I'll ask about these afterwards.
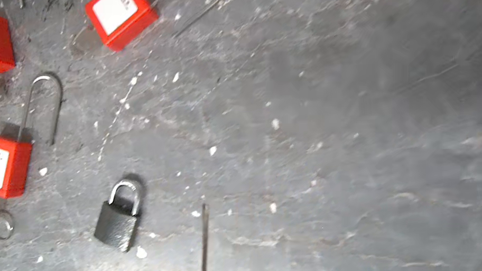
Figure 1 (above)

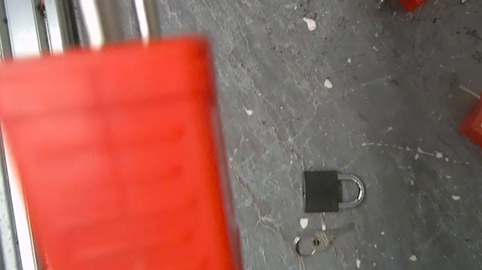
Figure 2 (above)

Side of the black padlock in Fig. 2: right.
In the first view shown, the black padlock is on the left.
